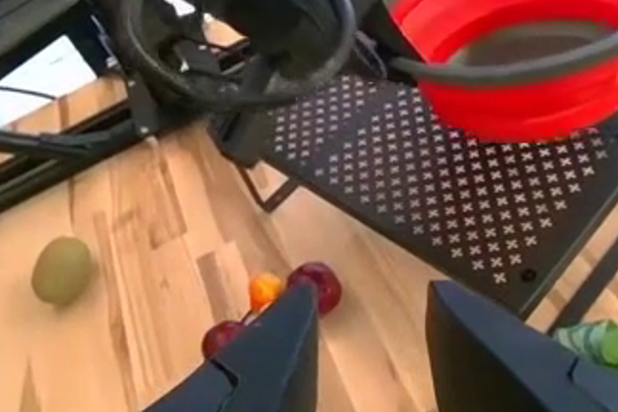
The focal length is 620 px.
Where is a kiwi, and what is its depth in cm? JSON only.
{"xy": [63, 271], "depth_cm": 63.0}
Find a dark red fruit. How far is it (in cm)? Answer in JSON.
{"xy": [330, 288], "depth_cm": 52.5}
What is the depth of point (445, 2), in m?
0.45
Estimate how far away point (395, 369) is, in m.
0.50
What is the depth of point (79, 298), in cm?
64.9
